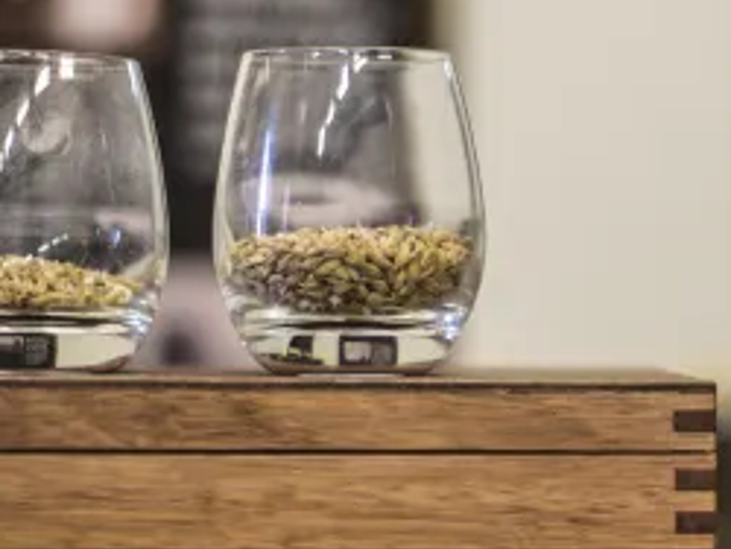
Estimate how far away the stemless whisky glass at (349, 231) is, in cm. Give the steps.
Edges: (353, 48), (353, 373)
Actual size: about 9.4 cm
Size in pixels = 373 - 48 = 325 px
Focal length: about 3960 px
Depth = focal length * actual size / size in pixels = 3960 * 9.4 / 325 = 114.5 cm
